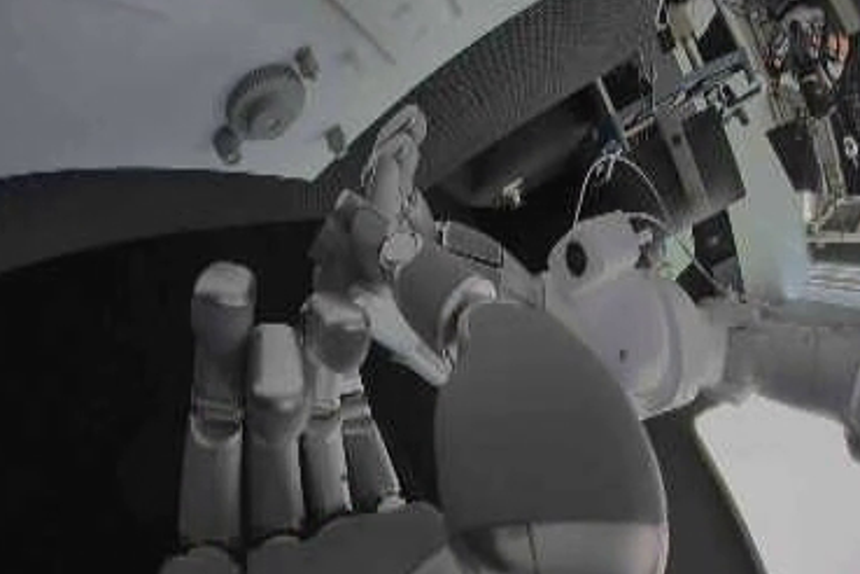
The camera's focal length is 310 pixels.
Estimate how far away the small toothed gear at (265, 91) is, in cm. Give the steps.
Physical size: about 4.3 cm
Edge pixels: (265, 66), (265, 138)
Size in the image = 138 - 66 = 72 px
Depth = focal length * physical size / size in the image = 310 * 4.3 / 72 = 18.5 cm
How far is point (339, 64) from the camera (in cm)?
21.2
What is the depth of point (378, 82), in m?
0.260
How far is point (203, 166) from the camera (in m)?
0.222
